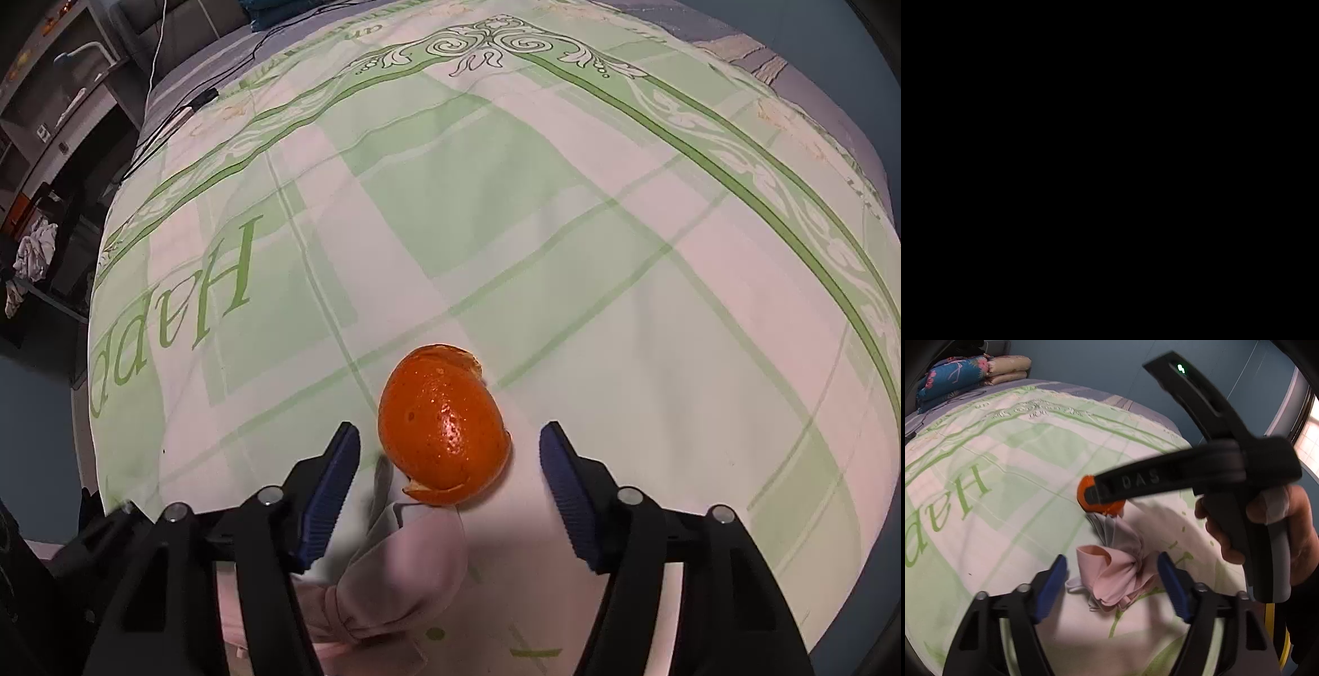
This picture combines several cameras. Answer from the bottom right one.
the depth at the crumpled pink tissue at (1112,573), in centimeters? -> 9.6 cm.
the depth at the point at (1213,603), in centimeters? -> 5.8 cm.
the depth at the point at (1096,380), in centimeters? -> 112.9 cm.
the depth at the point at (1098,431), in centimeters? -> 34.0 cm.
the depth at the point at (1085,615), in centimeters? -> 10.6 cm.
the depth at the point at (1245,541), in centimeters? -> 8.1 cm.
